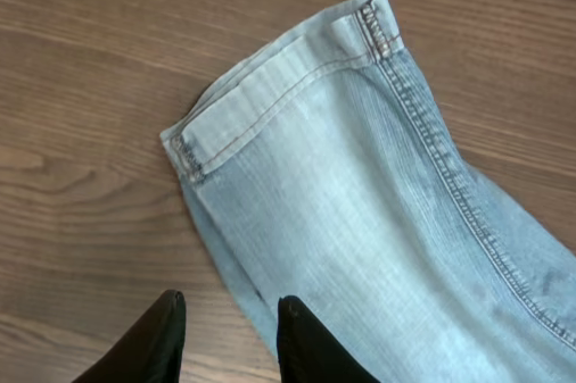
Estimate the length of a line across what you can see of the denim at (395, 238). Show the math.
Physical span: about 22.5 cm
Edge pixels: (262, 337), (481, 175)
Span in pixels = sqrt((481 - 262)^2 + (337 - 175)^2) = 272 px
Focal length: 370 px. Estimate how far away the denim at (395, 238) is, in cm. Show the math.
Distance = focal length * physical span / span in pixels = 370 * 22.5 / 272 = 30.6 cm
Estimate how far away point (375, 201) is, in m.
0.299
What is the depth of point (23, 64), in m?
0.278
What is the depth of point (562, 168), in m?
0.312
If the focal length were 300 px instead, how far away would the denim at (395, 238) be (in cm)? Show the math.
Distance = focal length * physical span / span in pixels = 300 * 22.5 / 272 = 24.8 cm
